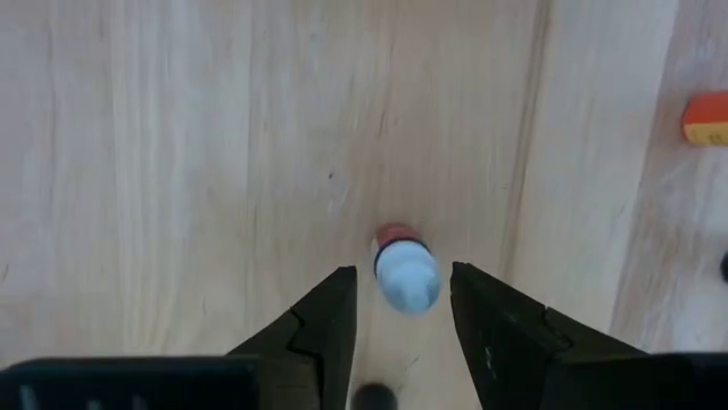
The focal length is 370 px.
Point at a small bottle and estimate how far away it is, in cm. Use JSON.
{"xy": [405, 263], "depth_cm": 10.3}
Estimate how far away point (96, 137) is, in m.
0.126
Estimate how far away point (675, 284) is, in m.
0.140
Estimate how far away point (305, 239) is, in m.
0.133
